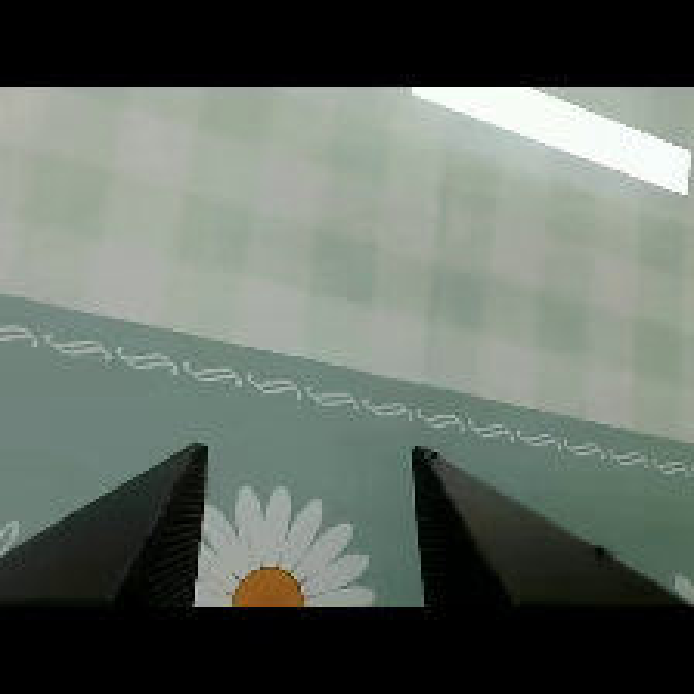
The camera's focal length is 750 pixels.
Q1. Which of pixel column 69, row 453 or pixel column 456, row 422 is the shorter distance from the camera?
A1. pixel column 69, row 453

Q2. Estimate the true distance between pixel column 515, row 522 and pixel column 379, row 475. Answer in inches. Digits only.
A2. 12.8

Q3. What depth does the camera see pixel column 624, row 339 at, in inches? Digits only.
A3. 19.5

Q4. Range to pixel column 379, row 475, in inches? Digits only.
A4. 16.3

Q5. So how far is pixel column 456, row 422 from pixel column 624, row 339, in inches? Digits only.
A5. 5.7

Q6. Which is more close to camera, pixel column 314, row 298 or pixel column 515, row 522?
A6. pixel column 515, row 522

